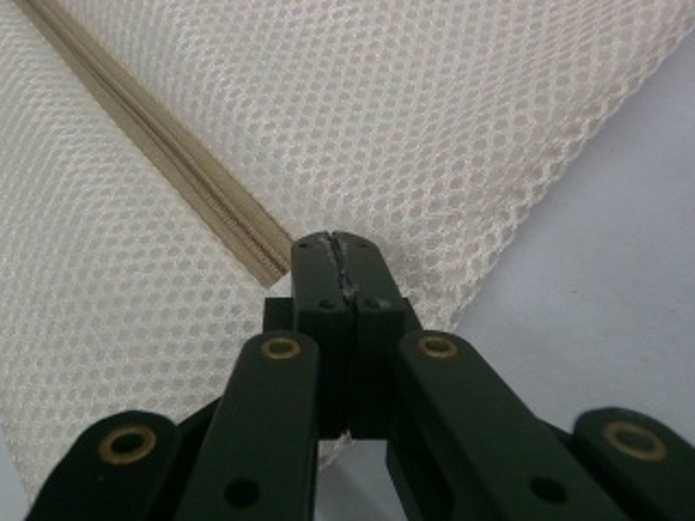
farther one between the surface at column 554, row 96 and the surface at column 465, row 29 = surface at column 465, row 29
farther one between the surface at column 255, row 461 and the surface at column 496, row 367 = surface at column 496, row 367
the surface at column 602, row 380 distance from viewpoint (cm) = 10.1
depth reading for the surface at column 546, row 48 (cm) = 10.9
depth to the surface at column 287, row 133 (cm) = 11.7
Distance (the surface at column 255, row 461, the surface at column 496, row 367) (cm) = 6.9
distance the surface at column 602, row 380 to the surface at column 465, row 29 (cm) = 9.0
